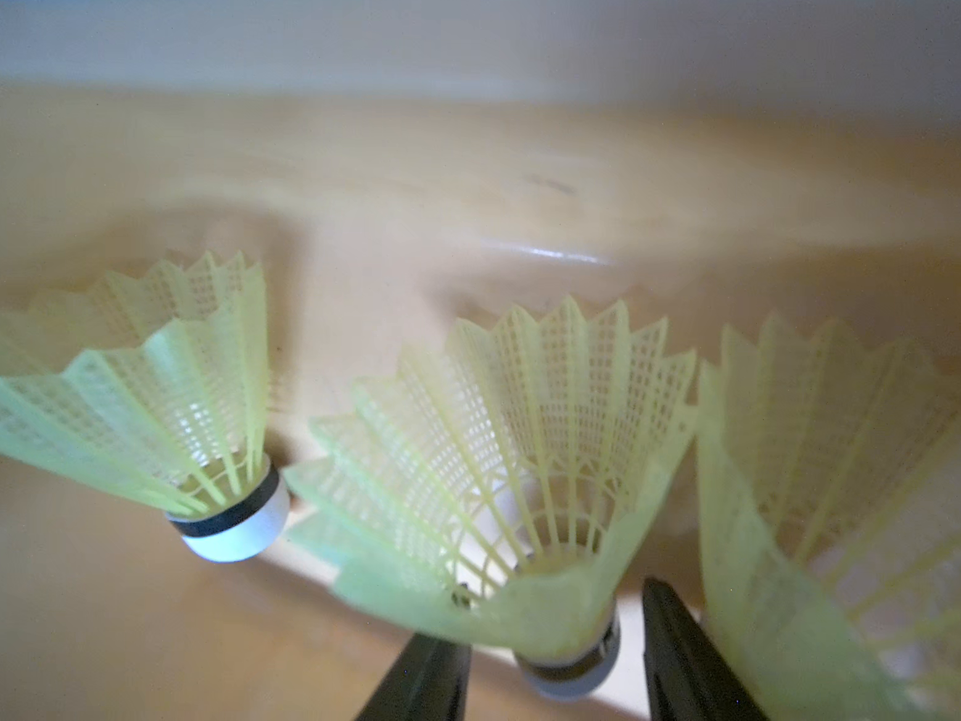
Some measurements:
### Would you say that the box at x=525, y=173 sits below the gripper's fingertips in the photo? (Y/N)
N

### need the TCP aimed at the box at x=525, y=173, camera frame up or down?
up

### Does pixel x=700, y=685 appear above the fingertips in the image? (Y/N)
N

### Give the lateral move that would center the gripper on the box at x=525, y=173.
left 0.004 m

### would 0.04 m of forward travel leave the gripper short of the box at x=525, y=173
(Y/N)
N

